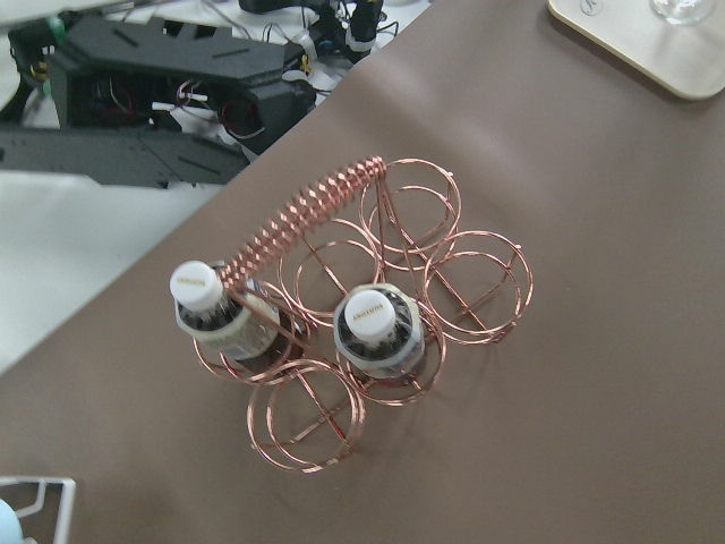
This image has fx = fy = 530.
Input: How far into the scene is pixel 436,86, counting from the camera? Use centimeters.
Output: 60.8
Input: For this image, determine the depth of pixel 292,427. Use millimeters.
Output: 526
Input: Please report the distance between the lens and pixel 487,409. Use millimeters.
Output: 508
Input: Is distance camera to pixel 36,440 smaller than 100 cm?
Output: Yes.
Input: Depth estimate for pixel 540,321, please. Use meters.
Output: 0.524
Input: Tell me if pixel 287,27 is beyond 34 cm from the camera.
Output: Yes.
